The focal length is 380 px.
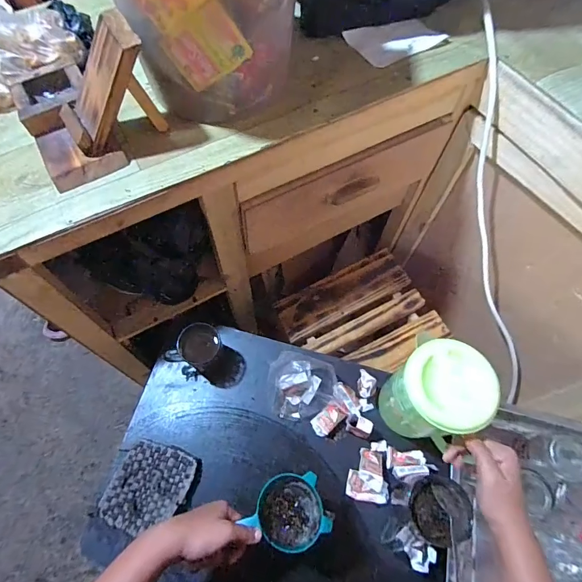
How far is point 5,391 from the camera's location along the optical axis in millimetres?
1385

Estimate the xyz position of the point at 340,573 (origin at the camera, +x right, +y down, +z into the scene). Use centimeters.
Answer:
(6.8, 40.3, 56.9)

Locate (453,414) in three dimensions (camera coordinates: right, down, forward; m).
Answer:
(0.188, 0.143, 0.466)

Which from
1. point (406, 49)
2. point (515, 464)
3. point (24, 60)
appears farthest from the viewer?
point (406, 49)

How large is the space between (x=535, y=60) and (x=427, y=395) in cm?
53.2

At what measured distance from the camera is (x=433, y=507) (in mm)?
517

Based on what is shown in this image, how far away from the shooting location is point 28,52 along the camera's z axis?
1.731 feet

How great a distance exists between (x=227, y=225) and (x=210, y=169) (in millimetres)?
135

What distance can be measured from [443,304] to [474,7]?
0.63 metres

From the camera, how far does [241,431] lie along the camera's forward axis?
64.4cm

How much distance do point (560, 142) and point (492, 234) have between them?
0.24 meters

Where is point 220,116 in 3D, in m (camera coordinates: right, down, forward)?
(-0.100, -0.246, 0.523)

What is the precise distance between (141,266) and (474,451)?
2.041ft

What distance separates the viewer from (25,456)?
1276mm

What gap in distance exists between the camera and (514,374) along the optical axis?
0.89 m

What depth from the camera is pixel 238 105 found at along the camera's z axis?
0.52 m

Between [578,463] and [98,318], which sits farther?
[98,318]

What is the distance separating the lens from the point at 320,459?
62.9 centimetres

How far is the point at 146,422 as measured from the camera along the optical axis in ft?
2.11

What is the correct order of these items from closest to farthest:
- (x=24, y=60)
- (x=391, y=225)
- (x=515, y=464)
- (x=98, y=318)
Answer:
(x=515, y=464) < (x=24, y=60) < (x=98, y=318) < (x=391, y=225)

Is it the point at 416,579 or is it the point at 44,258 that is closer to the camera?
the point at 44,258

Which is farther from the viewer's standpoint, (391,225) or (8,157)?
(391,225)

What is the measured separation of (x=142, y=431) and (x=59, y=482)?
0.91 meters
